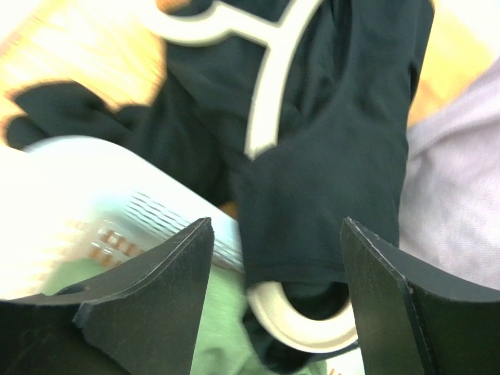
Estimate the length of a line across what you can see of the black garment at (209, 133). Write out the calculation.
Actual size ~ 27.4 cm
Edges: (18, 104), (405, 164)
Size in the image = sqrt((405 - 18)**2 + (164 - 104)**2) = 392 px
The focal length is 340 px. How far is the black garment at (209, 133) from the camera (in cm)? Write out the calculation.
Distance = focal length * actual size / size in the image = 340 * 27.4 / 392 = 23.8 cm
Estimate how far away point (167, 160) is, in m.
0.242
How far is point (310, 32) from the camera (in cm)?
26.6
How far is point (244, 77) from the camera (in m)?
0.254
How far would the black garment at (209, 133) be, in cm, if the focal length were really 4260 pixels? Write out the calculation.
Distance = focal length * actual size / size in the image = 4260 * 27.4 / 392 = 297.8 cm
